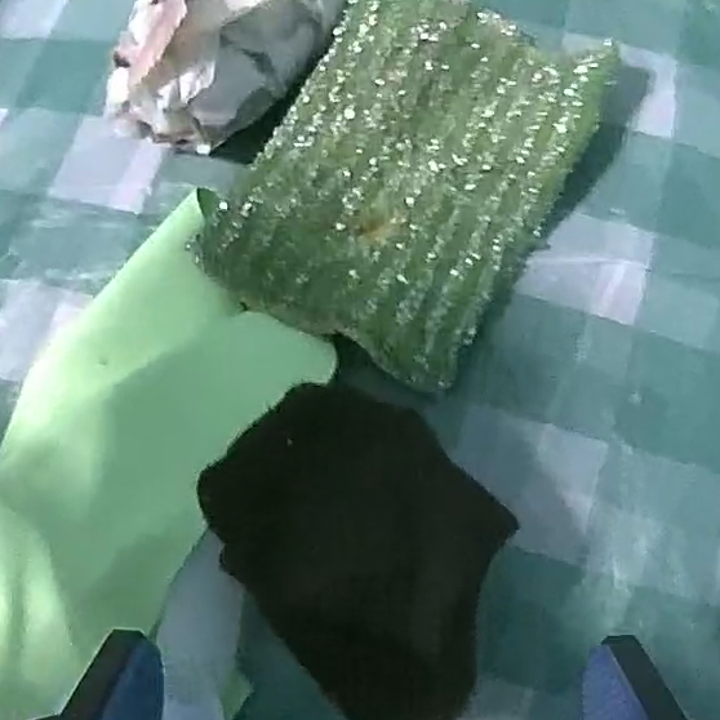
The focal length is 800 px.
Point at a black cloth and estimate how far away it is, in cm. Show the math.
Pixel: (363, 541)
Edge pixels: (257, 422), (475, 669)
Size in pixels = √((475 - 257)² + (669 - 422)²) = 329 px
True size ≈ 6.6 cm
Depth = focal length · true size / size in pixels = 800 · 6.6 / 329 = 16.0 cm
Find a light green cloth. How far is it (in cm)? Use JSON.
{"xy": [161, 373], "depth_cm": 20.0}
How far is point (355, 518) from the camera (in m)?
0.151
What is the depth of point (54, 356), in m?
0.210
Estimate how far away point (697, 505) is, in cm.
18.0
